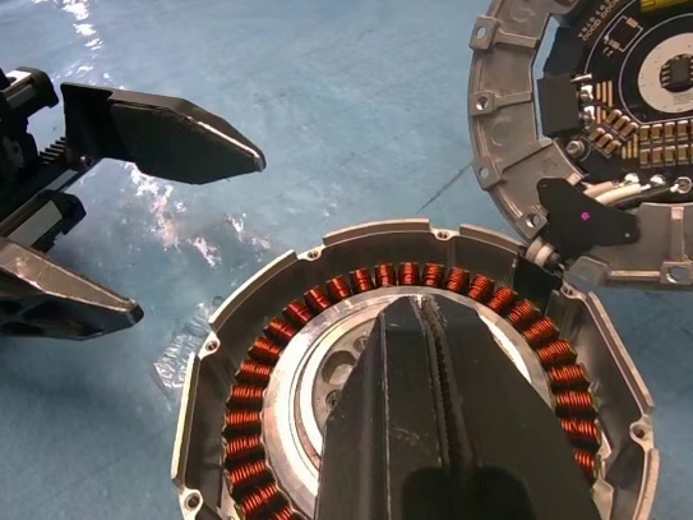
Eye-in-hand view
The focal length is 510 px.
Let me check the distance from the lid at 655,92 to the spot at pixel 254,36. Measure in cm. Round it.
28
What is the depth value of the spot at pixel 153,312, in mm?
175
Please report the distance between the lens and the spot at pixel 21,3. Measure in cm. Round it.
44
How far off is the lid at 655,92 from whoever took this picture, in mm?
105
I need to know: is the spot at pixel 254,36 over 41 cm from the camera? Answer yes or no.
No
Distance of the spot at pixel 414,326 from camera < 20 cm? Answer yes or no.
Yes
